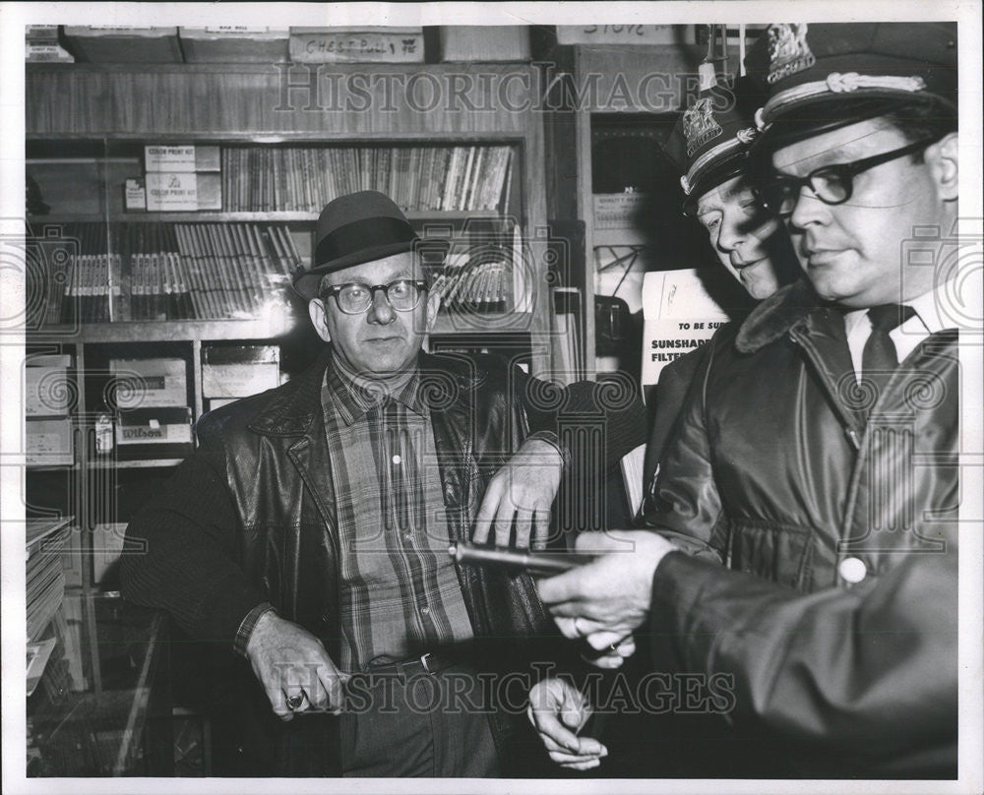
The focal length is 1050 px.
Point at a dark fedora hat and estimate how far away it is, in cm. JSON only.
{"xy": [358, 238], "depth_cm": 181.7}
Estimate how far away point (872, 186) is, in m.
1.67
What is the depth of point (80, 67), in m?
1.86
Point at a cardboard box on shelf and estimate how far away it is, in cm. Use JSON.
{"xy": [124, 43], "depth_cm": 184.8}
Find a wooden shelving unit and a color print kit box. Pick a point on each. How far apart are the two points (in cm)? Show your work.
Wooden shelving unit: at (273, 118), depth: about 188.4 cm
Color print kit box: at (182, 178), depth: about 191.5 cm
Gap in the image plane: about 19.9 cm
Depth gap = 191.5 - 188.4 = 3.1 cm
Distance = sqrt(gap in the image plane^2 + depth gap^2) = sqrt(19.9^2 + 3.1^2) = 20.1 cm
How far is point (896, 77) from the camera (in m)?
1.69
